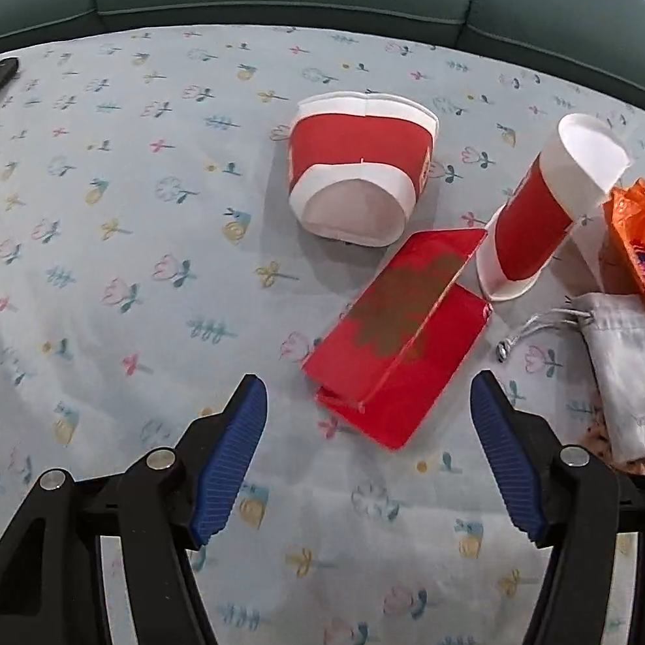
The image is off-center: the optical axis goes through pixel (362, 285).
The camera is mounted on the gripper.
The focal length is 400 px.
Give three numbers, x, y, z, in inches: the position of the red envelope relative to the camera, with axes x right, y up, z backward. (0.3, -1.2, -5.5)
